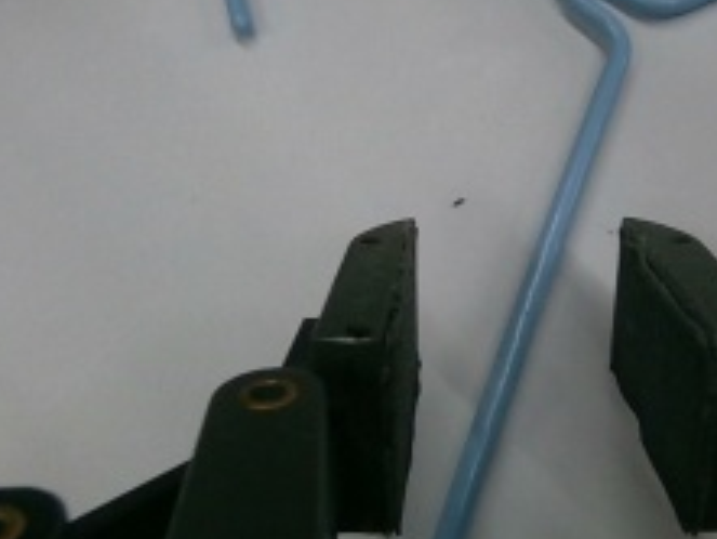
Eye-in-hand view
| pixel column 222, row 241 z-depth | 0.134m |
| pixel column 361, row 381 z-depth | 0.072m |
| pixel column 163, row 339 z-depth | 0.130m |
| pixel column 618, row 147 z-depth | 0.123m |
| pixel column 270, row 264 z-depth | 0.130m |
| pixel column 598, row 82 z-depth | 0.126m |
